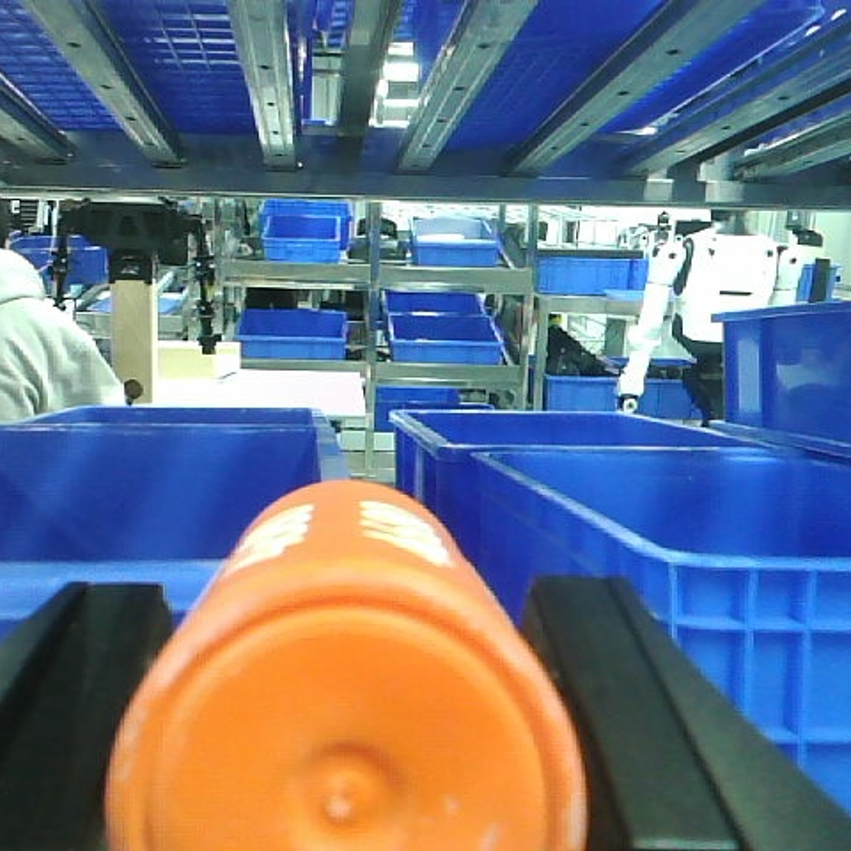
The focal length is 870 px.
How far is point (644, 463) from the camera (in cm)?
78.3
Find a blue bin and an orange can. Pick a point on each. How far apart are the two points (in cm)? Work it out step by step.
Blue bin: pixel (766, 571), depth ≈ 37.4 cm
Orange can: pixel (348, 699), depth ≈ 8.1 cm
Difference across the image ≈ 18.8 cm
Depth difference = 37.4 - 8.1 = 29.3 cm
Distance = sqrt(difference across the image^2 + depth difference^2) = sqrt(18.8^2 + 29.3^2) = 34.8 cm
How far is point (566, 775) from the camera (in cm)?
8.0
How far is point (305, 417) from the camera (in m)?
1.109
